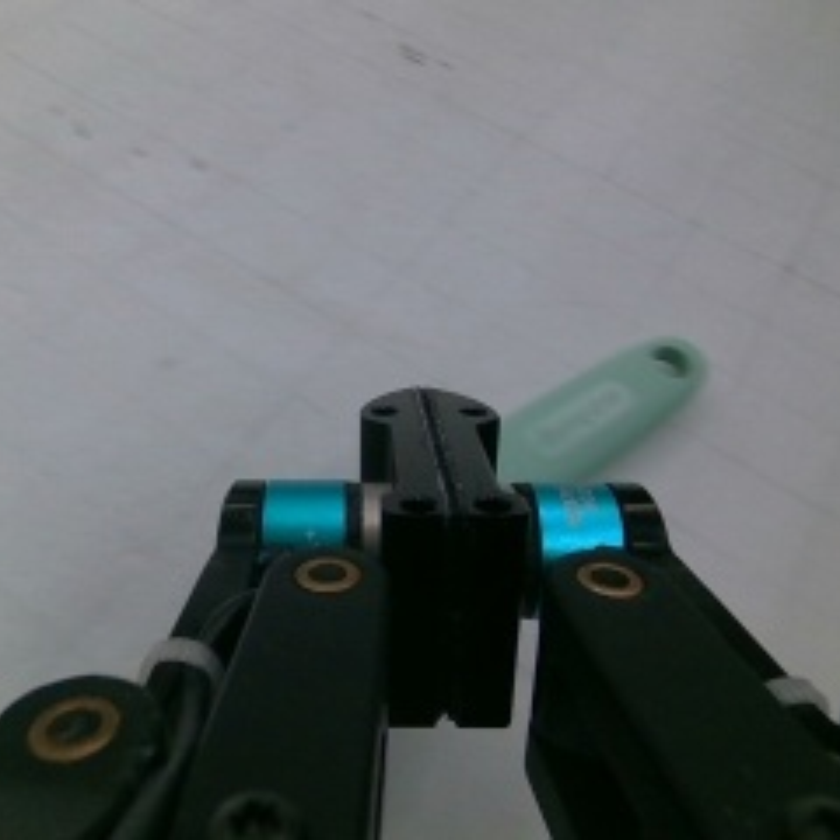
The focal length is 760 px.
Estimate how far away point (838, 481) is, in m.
0.15
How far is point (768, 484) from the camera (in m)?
0.15
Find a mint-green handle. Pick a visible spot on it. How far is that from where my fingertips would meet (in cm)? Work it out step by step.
Where the fingertips would meet: pixel (415, 470), depth ≈ 11.4 cm
Mint-green handle: pixel (582, 421), depth ≈ 14.0 cm
Forward = object depth - fingertip depth = 14.0 - 11.4 = 2.6 cm
Right of the fingertips ≈ 3.3 cm
Down from the fingertips ≈ -0.7 cm
Total distance = sqrt(forward^2 + right^2 + down^2) = sqrt(2.6^2 + 3.3^2 + (-0.7)^2) = 4.3 cm
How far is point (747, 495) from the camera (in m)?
0.15
